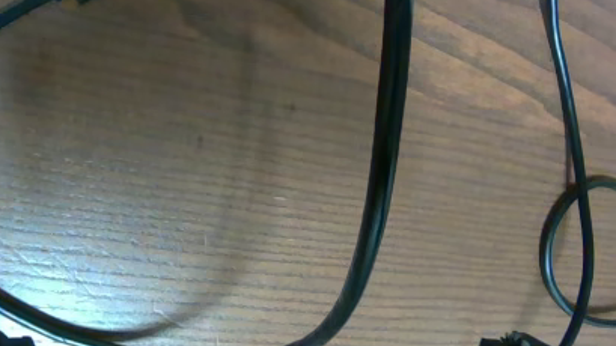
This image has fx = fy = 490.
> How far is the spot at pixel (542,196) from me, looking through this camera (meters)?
0.255 m.
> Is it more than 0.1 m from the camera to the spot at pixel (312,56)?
Yes.
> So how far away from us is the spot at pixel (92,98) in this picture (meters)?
0.160 m.
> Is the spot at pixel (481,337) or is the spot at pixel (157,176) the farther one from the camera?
The spot at pixel (481,337).
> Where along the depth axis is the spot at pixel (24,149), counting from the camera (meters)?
0.152 m.
